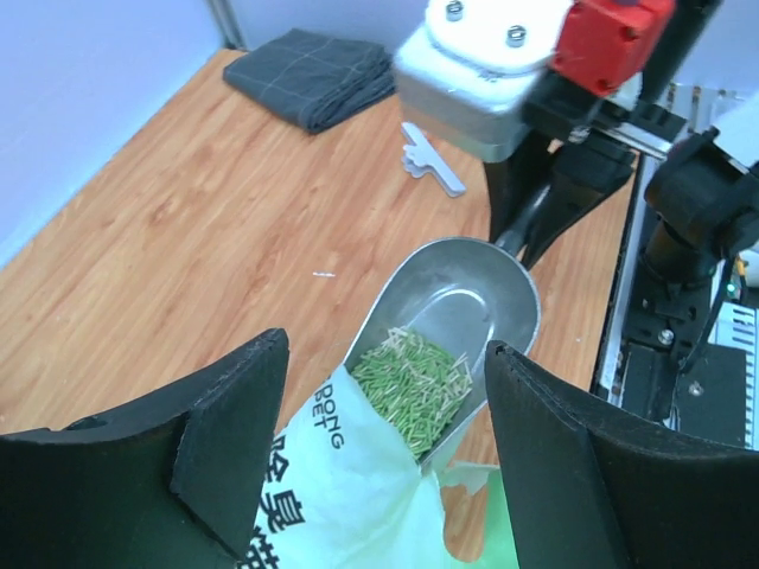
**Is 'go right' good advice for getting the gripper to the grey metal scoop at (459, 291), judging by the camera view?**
Yes

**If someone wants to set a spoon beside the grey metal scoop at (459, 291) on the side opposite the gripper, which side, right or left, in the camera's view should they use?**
Right

